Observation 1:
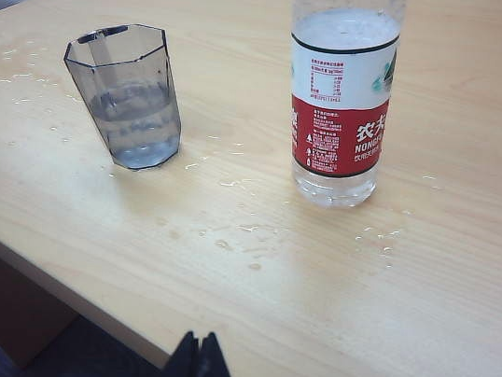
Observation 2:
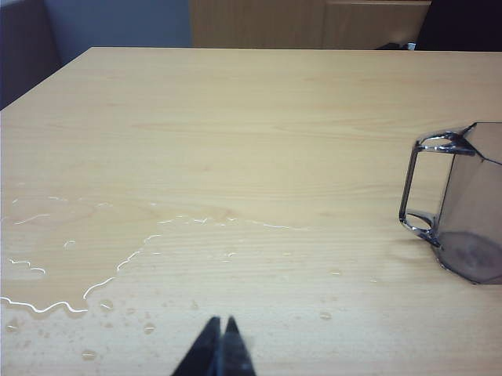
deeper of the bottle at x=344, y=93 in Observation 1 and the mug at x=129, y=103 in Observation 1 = The mug
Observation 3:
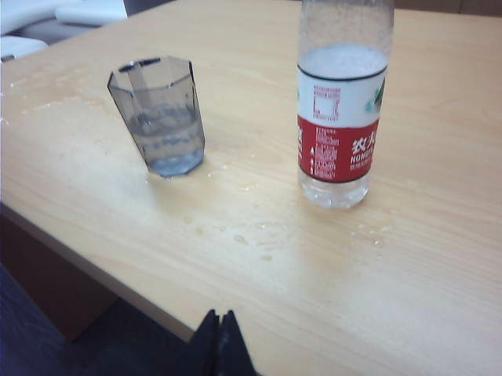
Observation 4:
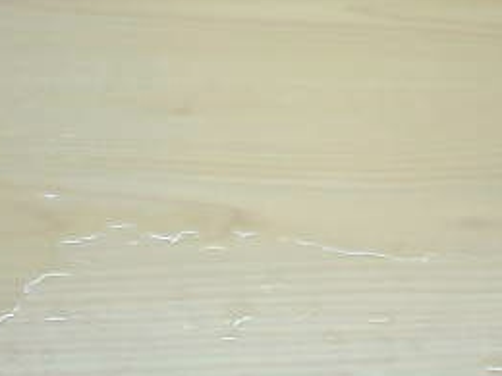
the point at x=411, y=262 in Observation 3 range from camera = 27cm
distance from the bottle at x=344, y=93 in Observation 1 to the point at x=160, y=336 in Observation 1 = 18cm
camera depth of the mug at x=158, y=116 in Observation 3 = 33cm
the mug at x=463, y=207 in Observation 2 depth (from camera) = 25cm
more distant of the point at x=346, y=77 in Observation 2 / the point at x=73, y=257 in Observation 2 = The point at x=346, y=77 in Observation 2
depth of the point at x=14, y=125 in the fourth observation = 40cm
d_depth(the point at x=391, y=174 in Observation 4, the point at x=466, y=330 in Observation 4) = 7cm
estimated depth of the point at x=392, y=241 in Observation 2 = 31cm
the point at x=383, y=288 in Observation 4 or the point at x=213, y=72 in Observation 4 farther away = The point at x=213, y=72 in Observation 4
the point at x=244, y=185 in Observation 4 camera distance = 36cm
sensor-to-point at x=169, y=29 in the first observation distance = 63cm
